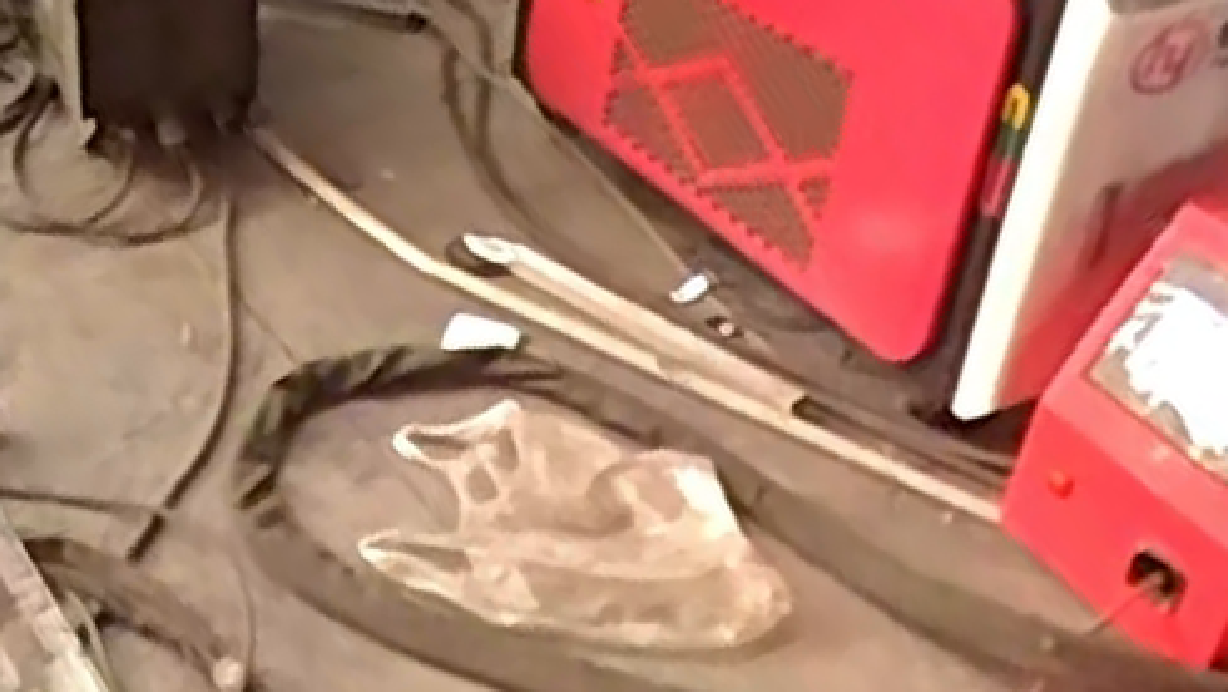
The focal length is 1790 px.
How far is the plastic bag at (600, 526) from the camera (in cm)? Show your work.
Edges: (398, 454), (777, 569)
Actual size ≈ 39.0 cm
Apparent size = sqrt((777 - 398)^2 + (569 - 454)^2) = 396 px
Distance = focal length * actual size / apparent size = 1790 * 39.0 / 396 = 176.3 cm
